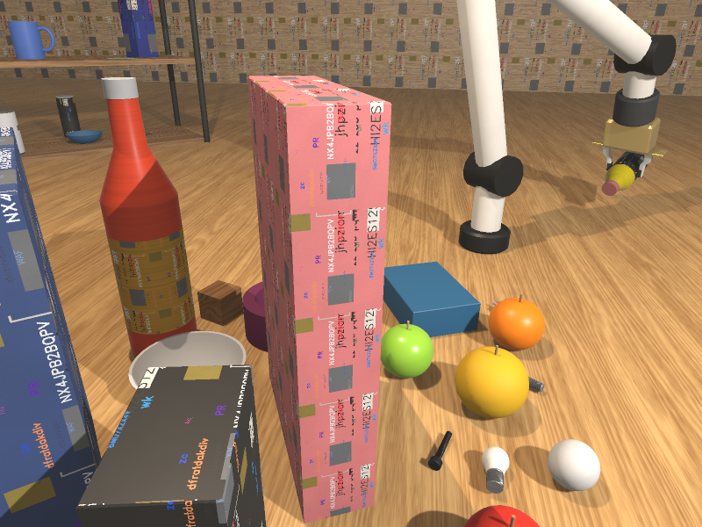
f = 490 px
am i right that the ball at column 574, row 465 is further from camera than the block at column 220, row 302 no
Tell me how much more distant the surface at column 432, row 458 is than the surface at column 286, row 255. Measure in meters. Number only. 0.120
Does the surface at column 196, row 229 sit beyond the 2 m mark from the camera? no
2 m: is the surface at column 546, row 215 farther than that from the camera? no
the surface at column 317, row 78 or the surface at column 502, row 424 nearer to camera surface at column 317, row 78
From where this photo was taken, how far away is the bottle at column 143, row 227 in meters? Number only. 0.491
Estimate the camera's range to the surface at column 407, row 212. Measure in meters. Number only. 1.043
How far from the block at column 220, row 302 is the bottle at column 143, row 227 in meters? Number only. 0.158
